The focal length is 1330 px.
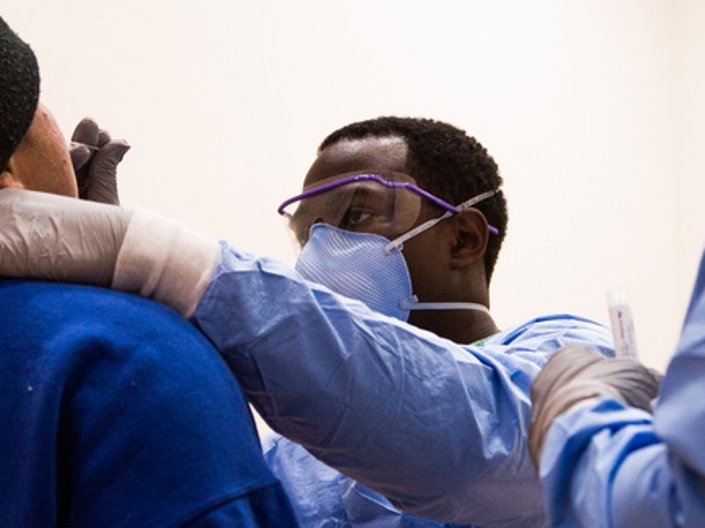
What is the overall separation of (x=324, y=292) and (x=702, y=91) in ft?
9.81

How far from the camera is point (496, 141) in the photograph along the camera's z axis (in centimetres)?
349

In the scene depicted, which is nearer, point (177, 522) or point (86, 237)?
point (177, 522)

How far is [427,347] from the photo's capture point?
1.44 meters

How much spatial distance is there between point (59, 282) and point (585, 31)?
9.60ft

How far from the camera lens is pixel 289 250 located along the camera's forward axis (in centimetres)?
289

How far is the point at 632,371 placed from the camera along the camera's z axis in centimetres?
100

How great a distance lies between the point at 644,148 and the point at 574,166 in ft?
1.30

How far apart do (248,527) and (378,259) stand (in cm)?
97

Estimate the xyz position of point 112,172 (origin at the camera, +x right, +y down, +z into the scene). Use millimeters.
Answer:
(-268, -102, 1524)

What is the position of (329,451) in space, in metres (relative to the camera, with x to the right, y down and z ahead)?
(-0.02, 0.19, 1.37)

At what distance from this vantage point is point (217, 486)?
0.97m

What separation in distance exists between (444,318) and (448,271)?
0.08m

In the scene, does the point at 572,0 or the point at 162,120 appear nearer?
the point at 162,120

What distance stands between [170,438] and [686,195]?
11.0 feet

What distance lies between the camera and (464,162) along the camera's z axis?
207 centimetres

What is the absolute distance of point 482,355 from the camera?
60.7 inches

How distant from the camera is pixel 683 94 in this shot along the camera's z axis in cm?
415

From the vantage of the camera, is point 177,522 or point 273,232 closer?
point 177,522

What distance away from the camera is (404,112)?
10.6ft

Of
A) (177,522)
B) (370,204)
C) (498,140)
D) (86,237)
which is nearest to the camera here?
(177,522)

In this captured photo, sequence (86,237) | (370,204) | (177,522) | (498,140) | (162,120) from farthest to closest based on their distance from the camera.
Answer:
(498,140) > (162,120) > (370,204) > (86,237) > (177,522)

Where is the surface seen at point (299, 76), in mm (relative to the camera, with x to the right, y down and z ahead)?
(-118, -420, 3020)
